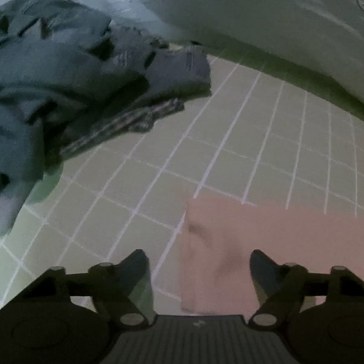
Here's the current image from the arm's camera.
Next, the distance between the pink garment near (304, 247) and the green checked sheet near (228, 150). roughly 11 centimetres
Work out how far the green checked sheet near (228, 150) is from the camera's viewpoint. roughly 21 centimetres
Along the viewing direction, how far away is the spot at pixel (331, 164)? roughly 20 centimetres
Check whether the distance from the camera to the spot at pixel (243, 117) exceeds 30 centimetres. no
